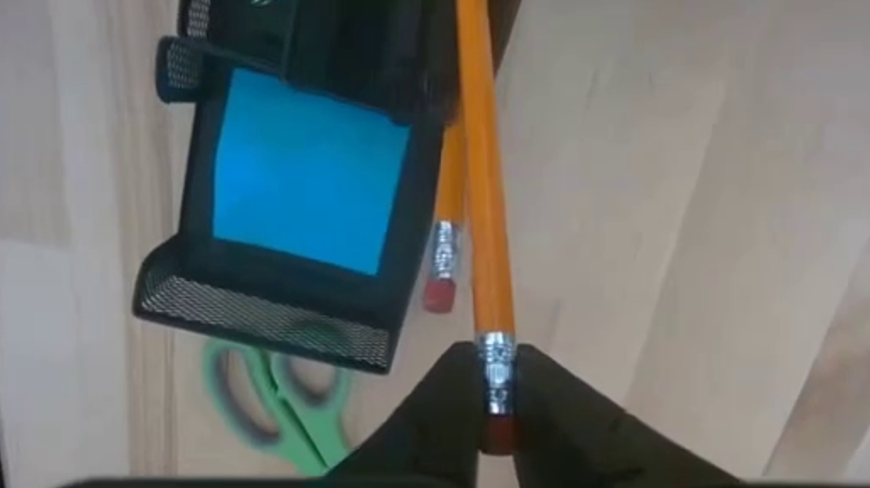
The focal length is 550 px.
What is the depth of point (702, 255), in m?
0.264
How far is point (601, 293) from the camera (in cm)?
26.9
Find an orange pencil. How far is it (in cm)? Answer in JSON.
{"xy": [502, 443], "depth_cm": 9.4}
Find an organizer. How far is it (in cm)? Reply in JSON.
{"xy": [345, 49], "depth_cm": 20.9}
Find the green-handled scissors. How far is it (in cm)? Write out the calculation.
Pixel: (307, 439)
Opposite edges: (209, 394), (339, 425)
Size in pixels = √((339 − 209)² + (425 − 394)²) = 134 px
Actual size ≈ 7.0 cm
Distance from the camera = focal length × actual size ÷ size in pixels = 550 × 7.0 ÷ 134 = 28.7 cm
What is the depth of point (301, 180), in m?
0.234
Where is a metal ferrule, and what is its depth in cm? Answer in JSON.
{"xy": [502, 341], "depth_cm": 10.2}
